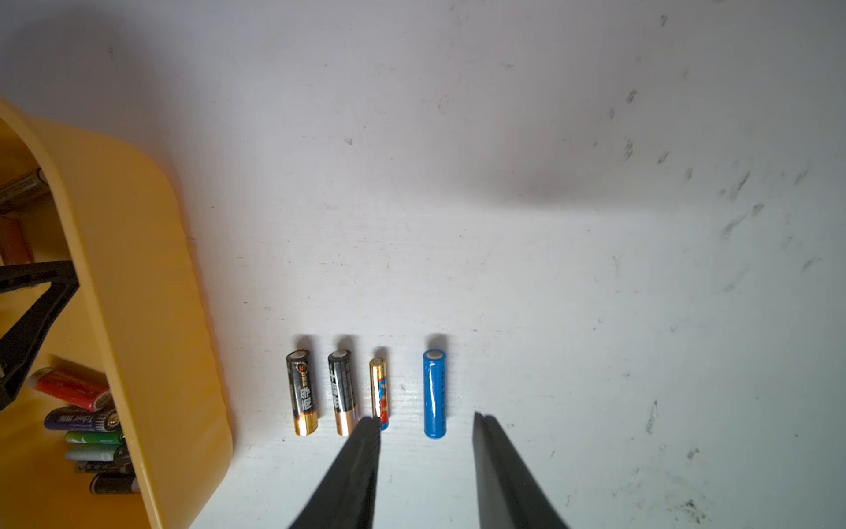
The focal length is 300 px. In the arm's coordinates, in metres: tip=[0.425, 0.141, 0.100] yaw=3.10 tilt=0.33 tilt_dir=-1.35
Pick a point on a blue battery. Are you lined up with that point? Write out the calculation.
Blue battery: pixel (433, 357)
Where the gripper would land: (435, 331)
Error right in the picture ≈ -0.001 m
Error up in the picture ≈ -0.012 m
Picture right, in the arm's axes = (cos(yaw), sin(yaw)) = (cos(3.10), sin(3.10)) = (-0.999, 0.042)
Picture up, in the arm's axes = (-sin(yaw), cos(yaw)) = (-0.042, -0.999)
Move = error right × picture right + error up × picture up = -0.001 × (-0.999, 0.042) + (-0.012) × (-0.042, -0.999) = (0.002, 0.012) m
Goal = tip + move = (0.425, 0.141) + (0.002, 0.012) = (0.427, 0.153) m
Length of the move = √(0.002² + 0.012²) = 0.012 m
Lined up (within 0.02 m)? 0.012 < 0.02, so yes
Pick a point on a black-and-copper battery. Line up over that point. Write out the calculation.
Black-and-copper battery: pixel (304, 404)
Where the gripper would land: (435, 331)
Error right in the picture ≈ -0.080 m
Error up in the picture ≈ -0.044 m
Picture right, in the arm's axes = (cos(yaw), sin(yaw)) = (cos(3.10), sin(3.10)) = (-0.999, 0.042)
Picture up, in the arm's axes = (-sin(yaw), cos(yaw)) = (-0.042, -0.999)
Move = error right × picture right + error up × picture up = -0.080 × (-0.999, 0.042) + (-0.044) × (-0.042, -0.999) = (0.082, 0.041) m
Goal = tip + move = (0.425, 0.141) + (0.082, 0.041) = (0.507, 0.182) m
Length of the move = √(0.082² + 0.041²) = 0.092 m
Lined up to begin with (within 0.02 m)? 0.092 ≥ 0.02, so no
